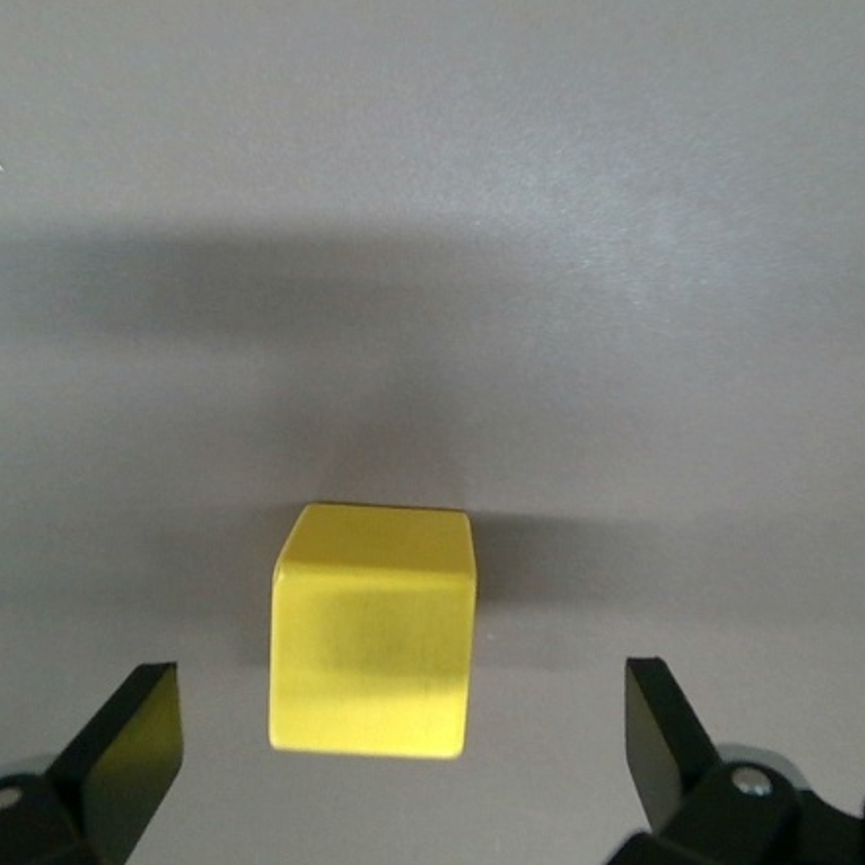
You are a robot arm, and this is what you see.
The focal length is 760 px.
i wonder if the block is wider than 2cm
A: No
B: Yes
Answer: B
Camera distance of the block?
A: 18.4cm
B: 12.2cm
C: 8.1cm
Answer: A
